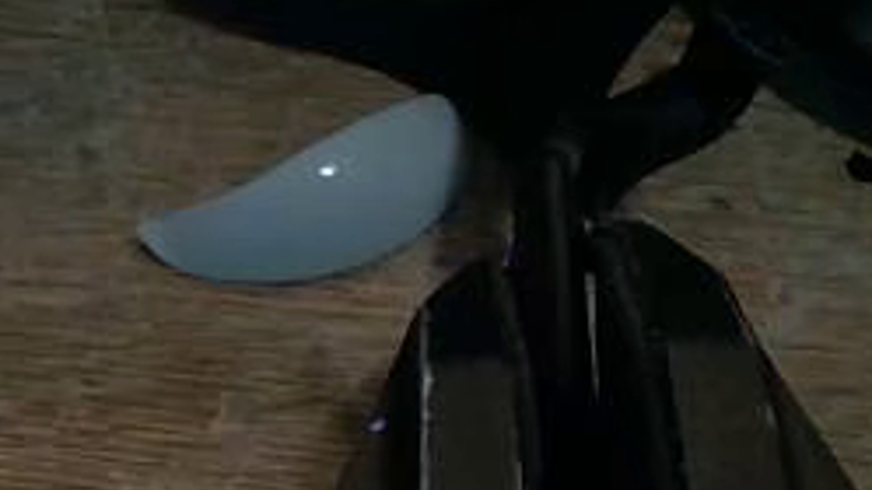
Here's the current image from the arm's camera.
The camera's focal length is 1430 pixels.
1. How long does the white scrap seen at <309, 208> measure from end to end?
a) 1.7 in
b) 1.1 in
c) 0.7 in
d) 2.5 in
b
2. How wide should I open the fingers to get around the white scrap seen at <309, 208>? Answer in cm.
1.2 cm.
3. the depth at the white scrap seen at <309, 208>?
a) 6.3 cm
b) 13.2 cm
b
